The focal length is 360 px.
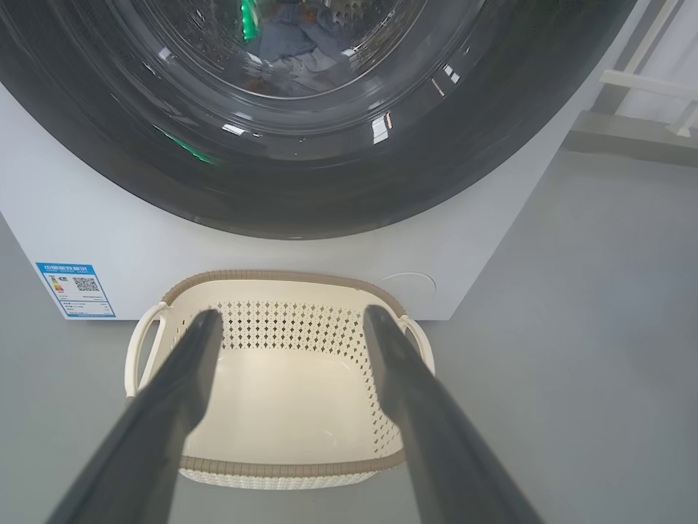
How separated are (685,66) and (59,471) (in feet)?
6.344

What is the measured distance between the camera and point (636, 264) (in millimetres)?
831

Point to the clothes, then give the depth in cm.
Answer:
[293, 47], 38.0 cm

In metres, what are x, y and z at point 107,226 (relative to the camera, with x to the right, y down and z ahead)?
(-0.254, -0.037, 0.343)

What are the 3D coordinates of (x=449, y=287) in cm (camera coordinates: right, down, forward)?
(13.8, 3.5, 51.5)

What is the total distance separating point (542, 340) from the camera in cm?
60.8

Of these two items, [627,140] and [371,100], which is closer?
[371,100]

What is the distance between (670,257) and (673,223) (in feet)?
0.641

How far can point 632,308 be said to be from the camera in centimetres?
71.7

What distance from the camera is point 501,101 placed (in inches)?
11.29

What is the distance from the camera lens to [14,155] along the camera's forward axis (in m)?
0.272

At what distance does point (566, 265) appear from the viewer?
0.776 m

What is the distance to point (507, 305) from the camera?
65.6 cm

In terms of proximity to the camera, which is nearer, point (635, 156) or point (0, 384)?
point (0, 384)

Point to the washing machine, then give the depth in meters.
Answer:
(56, 197), 0.308 meters

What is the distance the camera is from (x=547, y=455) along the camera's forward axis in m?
0.467

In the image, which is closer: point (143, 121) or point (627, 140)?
point (143, 121)

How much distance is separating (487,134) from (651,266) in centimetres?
76.9

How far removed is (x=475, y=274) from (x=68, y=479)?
0.534 metres
